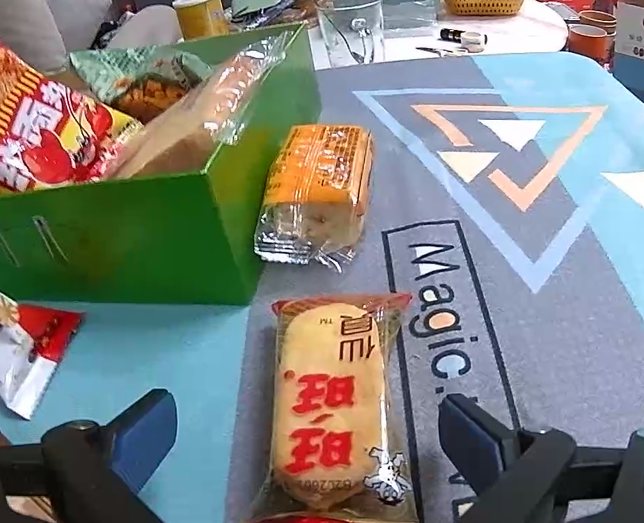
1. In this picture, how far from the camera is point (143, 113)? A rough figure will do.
0.30 metres.
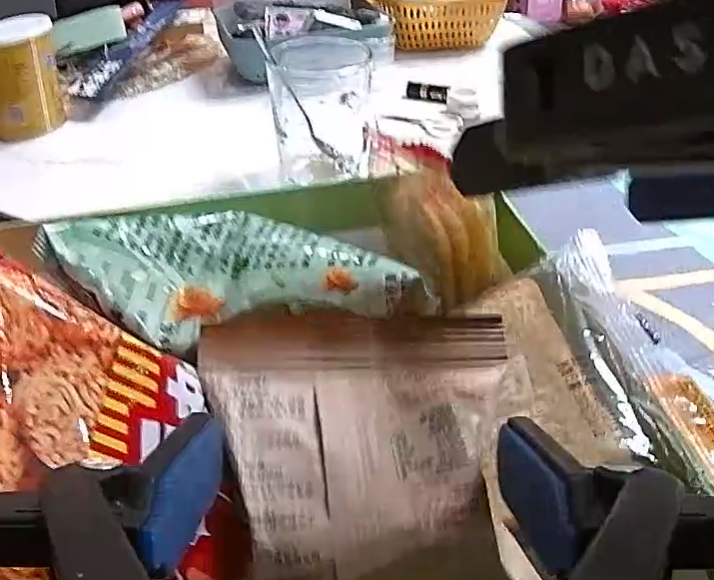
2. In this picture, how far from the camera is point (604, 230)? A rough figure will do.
0.37 metres.
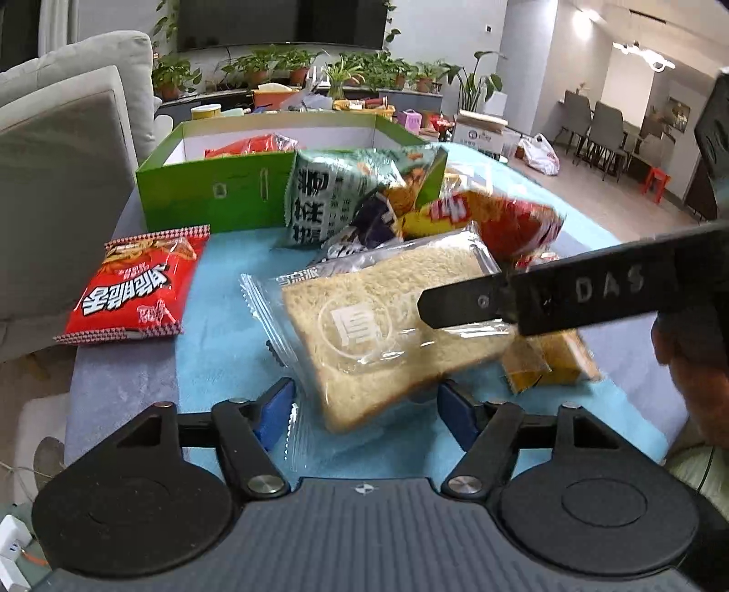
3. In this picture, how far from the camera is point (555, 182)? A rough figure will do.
2.37 metres.
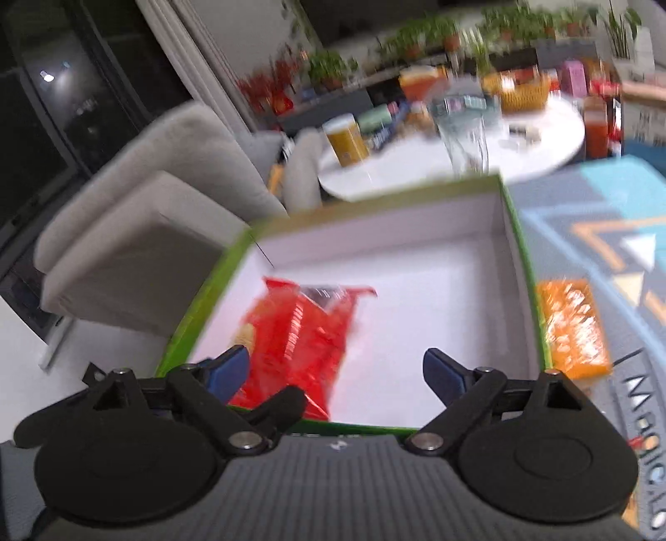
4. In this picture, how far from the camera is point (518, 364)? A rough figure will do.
0.18 metres.
